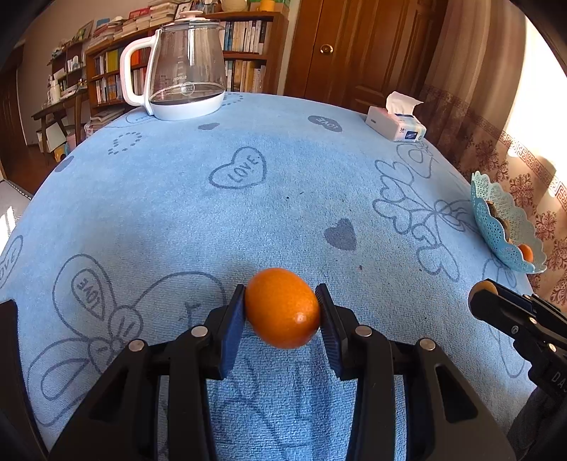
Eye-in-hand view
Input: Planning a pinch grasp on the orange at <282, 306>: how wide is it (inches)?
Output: 1.7
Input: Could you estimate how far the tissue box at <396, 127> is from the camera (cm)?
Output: 36.0
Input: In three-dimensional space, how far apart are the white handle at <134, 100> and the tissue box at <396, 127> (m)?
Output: 0.510
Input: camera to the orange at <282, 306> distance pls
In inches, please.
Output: 3.7
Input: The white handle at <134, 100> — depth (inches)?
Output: 10.8
